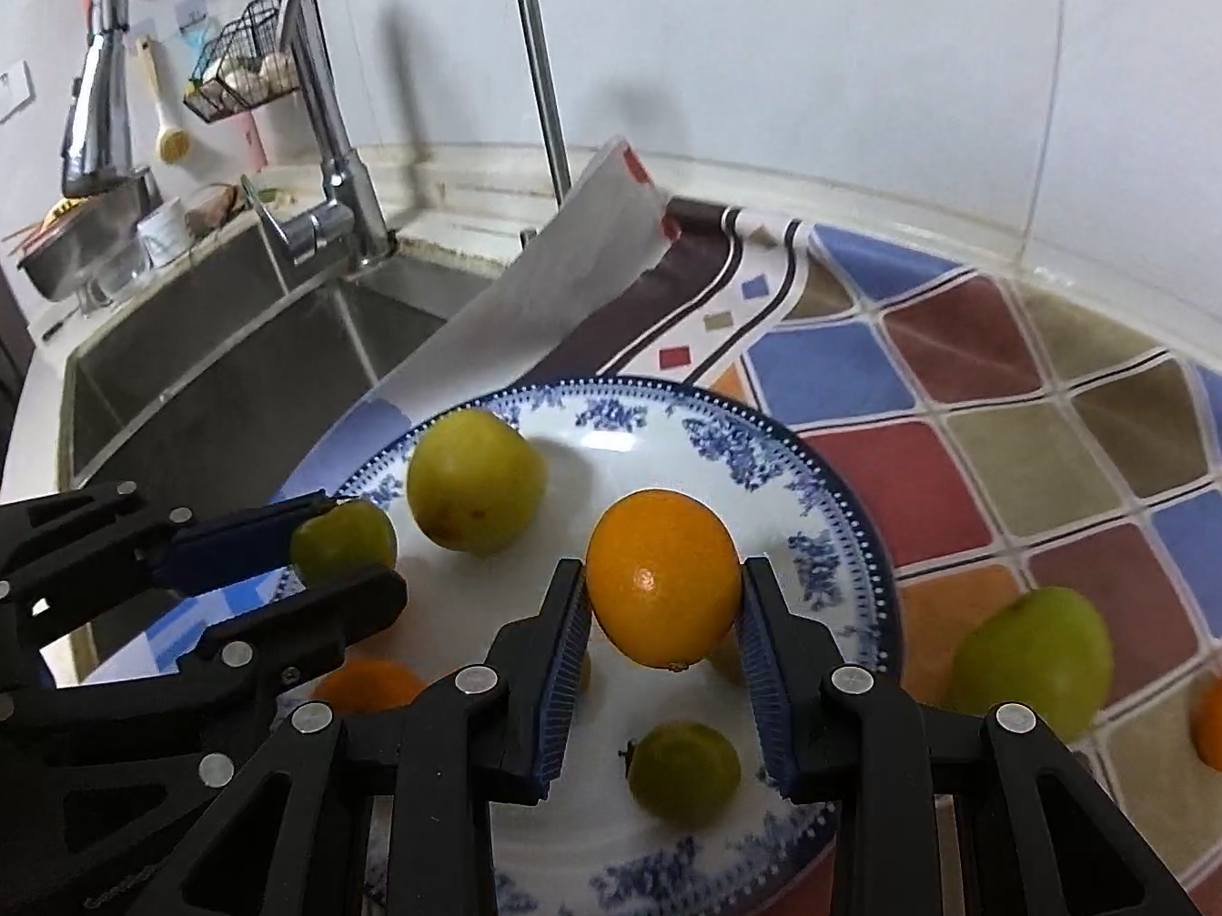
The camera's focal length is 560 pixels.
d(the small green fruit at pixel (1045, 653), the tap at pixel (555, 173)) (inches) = 11
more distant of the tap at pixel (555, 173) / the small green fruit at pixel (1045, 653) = tap
